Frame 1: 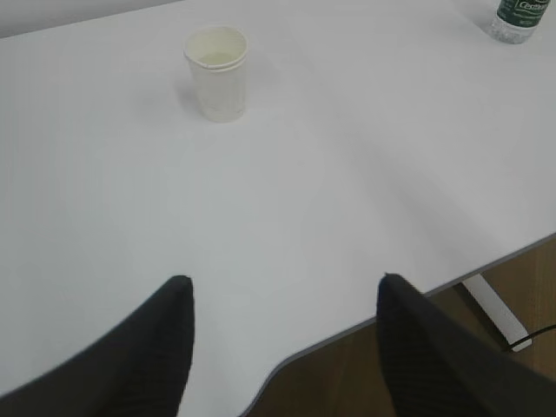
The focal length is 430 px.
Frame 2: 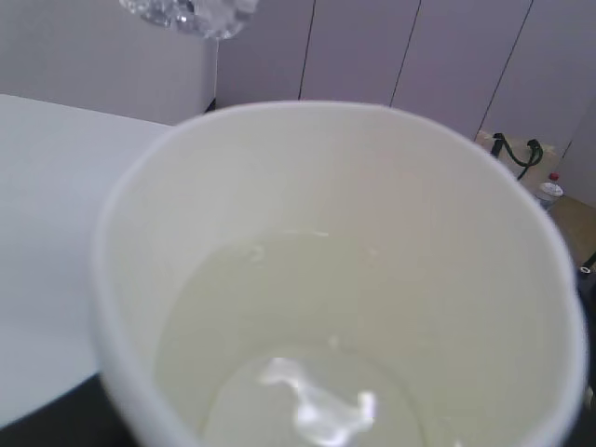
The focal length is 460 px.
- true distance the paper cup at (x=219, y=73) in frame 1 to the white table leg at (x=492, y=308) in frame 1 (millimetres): 1021
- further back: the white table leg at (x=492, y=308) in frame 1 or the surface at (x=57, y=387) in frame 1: white table leg at (x=492, y=308) in frame 1
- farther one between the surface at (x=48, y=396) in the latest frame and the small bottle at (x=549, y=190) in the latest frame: small bottle at (x=549, y=190) in the latest frame
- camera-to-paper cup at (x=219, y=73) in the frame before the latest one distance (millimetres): 440
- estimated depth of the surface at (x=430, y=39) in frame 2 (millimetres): 1700
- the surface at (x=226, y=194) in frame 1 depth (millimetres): 434
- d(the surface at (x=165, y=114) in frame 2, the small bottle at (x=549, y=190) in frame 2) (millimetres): 1571
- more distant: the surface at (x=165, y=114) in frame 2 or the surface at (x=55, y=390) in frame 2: surface at (x=165, y=114) in frame 2
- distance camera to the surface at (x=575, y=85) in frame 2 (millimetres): 1819
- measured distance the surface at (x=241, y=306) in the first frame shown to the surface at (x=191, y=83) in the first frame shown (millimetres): 309
